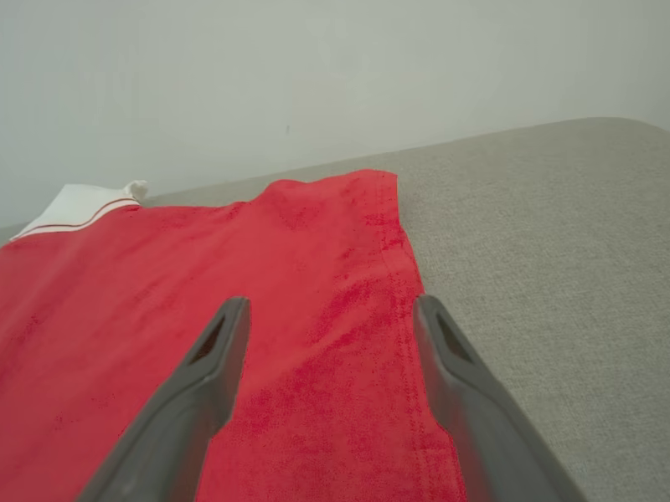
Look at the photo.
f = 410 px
Nearer to camera: pixel [528, 243], or pixel [110, 56]? Answer: Pixel [528, 243]
From this vantage point, how far off is pixel [621, 325] in centimeters? Answer: Around 22.6 cm
Pixel [190, 210] is how far from the camera in centimeters? Answer: Around 38.6 cm
How far from pixel [33, 94] is pixel [528, 243] in centimeters? Answer: Around 64.4 cm
What's the straight distance from pixel [190, 210] over to pixel [621, 325] in centimeters? Answer: Around 34.6 cm
Need depth of pixel [74, 12] from the camera. [centimeters] Answer: Around 50.6 cm
What's the camera depth reading for pixel [33, 94] in centimeters? Answer: Around 56.1 cm
